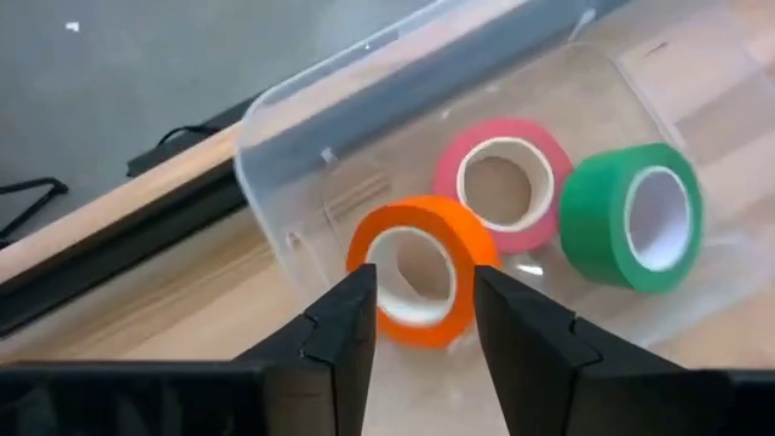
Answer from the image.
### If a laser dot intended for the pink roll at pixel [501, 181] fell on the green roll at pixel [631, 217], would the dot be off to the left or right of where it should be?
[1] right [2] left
1

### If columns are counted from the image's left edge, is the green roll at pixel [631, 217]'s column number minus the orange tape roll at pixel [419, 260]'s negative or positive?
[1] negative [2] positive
2

